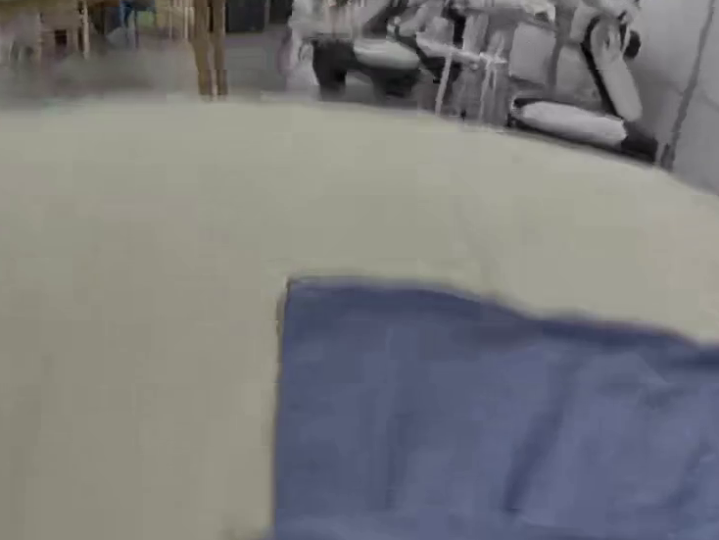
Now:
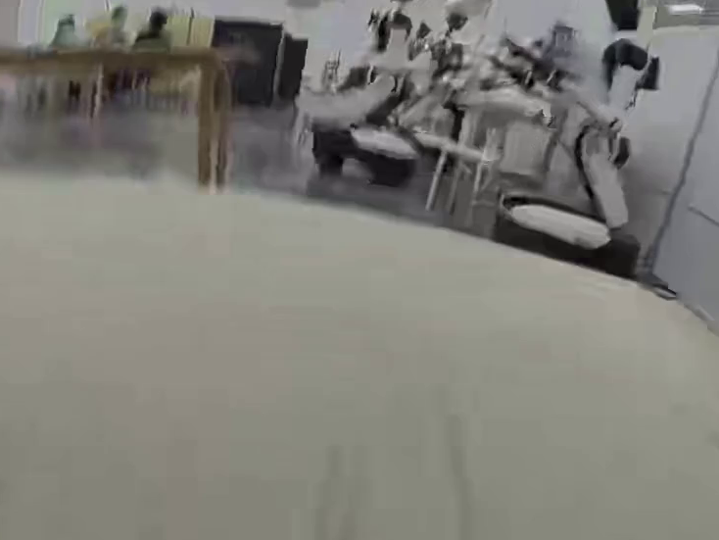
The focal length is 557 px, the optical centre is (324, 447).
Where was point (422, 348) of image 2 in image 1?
[453, 232]
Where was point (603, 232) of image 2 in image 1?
[619, 127]
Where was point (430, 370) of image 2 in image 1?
[464, 252]
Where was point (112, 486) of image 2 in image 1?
[153, 380]
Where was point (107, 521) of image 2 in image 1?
[152, 414]
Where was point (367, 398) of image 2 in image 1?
[404, 279]
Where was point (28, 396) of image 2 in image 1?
[57, 308]
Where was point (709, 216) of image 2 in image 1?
out of view
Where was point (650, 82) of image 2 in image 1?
out of view
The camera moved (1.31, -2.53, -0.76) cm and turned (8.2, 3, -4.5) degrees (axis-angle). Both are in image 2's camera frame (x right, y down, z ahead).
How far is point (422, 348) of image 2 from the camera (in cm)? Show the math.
In image 1: (453, 232)
Lens distortion: too large to triangulate
Depth by eye ~ 53.8 cm
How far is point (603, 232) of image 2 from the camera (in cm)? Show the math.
In image 1: (619, 127)
Lens distortion: too large to triangulate
Depth by eye ~ 227.3 cm
